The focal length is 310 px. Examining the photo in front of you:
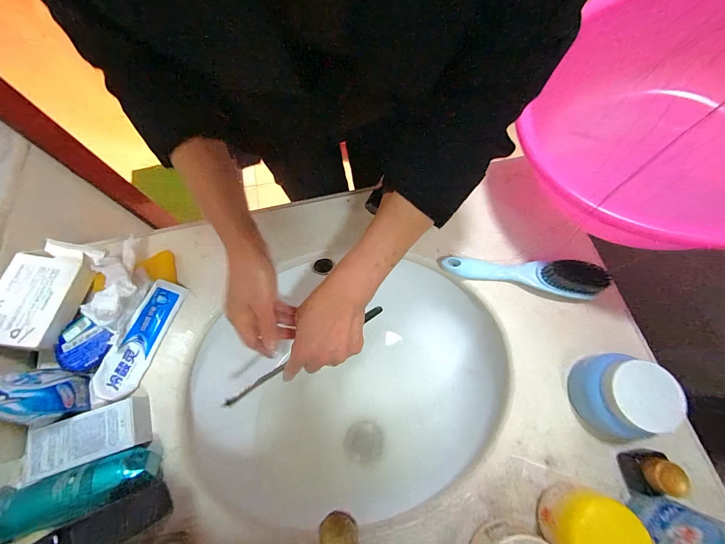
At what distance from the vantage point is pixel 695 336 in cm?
51.3

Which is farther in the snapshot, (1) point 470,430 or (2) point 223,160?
(1) point 470,430

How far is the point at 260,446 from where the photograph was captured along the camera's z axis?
46.1 cm

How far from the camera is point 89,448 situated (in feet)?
1.077

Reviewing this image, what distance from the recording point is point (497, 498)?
13.10 inches

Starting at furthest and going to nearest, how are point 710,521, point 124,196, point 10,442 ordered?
point 124,196
point 10,442
point 710,521

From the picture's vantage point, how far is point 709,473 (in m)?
0.340

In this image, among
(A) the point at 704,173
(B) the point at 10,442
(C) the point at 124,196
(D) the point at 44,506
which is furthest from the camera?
(C) the point at 124,196

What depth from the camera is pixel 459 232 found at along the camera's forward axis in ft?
1.456

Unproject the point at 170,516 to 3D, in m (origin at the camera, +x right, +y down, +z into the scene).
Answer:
(-0.205, 0.262, 0.327)

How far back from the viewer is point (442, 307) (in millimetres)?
501

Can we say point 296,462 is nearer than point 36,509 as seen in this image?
No

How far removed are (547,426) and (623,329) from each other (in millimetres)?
169

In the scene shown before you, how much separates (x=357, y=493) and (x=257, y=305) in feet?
1.064

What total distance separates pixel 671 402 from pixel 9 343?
27.69 inches

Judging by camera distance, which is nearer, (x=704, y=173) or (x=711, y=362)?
(x=704, y=173)

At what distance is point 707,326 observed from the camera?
0.488 m

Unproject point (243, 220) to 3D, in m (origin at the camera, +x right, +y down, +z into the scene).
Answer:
(-0.130, -0.056, 0.336)

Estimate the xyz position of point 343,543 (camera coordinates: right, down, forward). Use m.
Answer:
(-0.013, 0.187, 0.211)

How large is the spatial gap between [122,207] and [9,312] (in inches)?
12.47

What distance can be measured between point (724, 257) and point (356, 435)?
24.42 inches

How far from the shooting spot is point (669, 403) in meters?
0.305

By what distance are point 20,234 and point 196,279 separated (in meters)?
0.248
